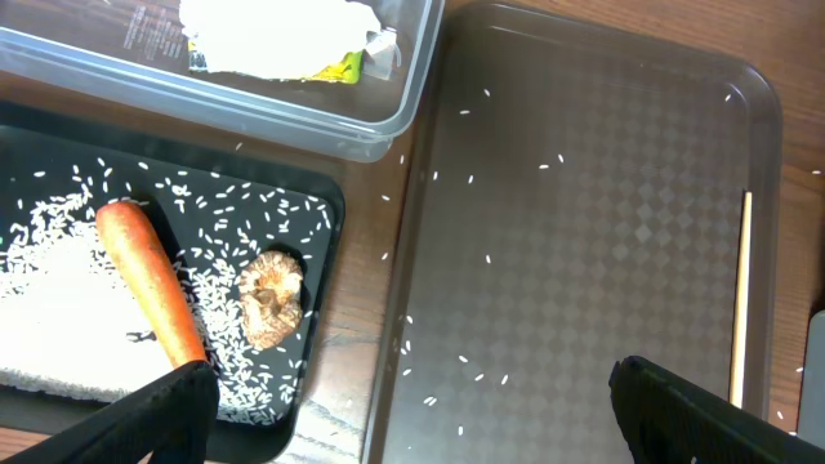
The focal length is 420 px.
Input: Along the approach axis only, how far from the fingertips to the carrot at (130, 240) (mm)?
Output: 165 millimeters ahead.
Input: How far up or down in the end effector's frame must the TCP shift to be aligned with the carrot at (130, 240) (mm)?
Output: Move 49 millimeters down.
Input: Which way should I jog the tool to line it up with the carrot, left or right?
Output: The answer is left.
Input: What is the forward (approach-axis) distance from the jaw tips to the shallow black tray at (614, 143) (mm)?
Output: 267 millimeters in the pointing direction.
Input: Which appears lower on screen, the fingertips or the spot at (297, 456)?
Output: The spot at (297, 456) is lower in the picture.
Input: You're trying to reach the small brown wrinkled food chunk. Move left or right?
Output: The answer is left.
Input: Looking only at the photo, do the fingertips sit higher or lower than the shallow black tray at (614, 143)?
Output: In the photo, the fingertips appear lower than the shallow black tray at (614, 143).
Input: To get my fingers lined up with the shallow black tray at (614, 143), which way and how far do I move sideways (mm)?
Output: Just about 162 millimeters to the right.
